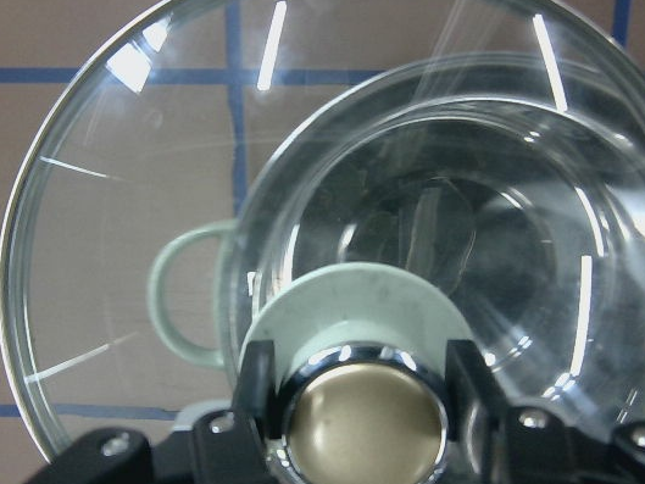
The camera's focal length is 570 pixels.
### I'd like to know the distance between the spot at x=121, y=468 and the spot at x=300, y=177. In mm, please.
Approximately 148 millimeters.

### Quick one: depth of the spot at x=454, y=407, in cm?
Approximately 15 centimeters.

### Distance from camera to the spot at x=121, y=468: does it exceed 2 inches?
Yes.

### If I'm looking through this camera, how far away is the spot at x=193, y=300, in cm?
Approximately 40 centimeters.

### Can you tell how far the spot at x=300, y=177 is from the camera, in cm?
Approximately 23 centimeters.

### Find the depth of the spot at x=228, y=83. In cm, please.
Approximately 37 centimeters.

